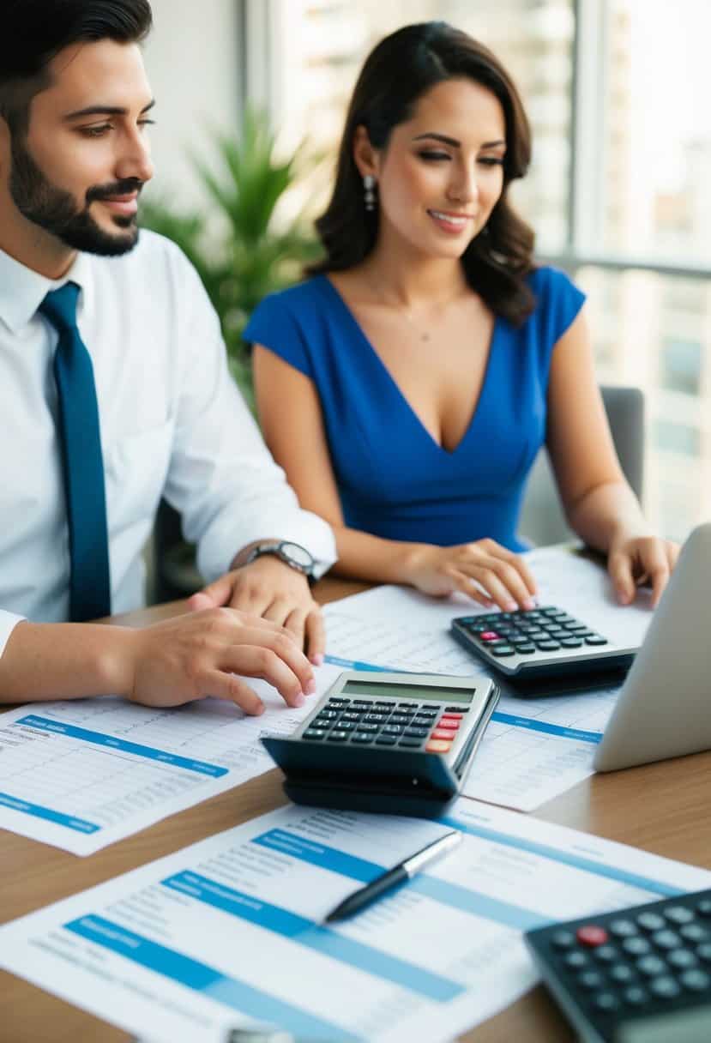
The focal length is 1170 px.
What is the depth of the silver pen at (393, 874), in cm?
78.4
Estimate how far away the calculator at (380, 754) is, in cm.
90.1
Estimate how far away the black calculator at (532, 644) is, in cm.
118.0
